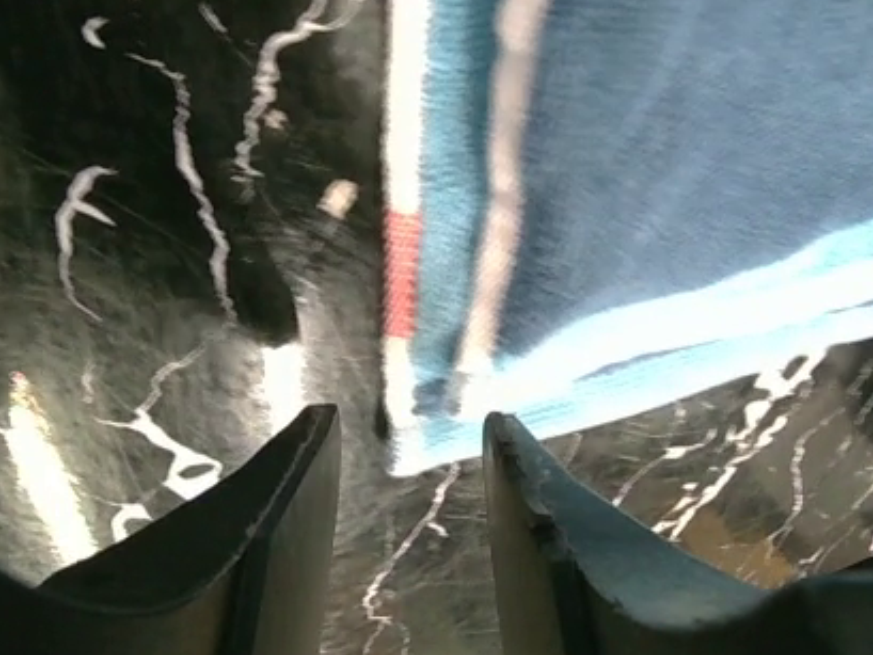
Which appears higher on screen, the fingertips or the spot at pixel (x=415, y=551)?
The fingertips
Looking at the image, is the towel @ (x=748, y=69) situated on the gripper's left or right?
Right
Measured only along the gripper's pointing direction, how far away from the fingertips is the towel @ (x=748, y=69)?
1.6 in
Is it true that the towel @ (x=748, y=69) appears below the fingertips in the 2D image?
No
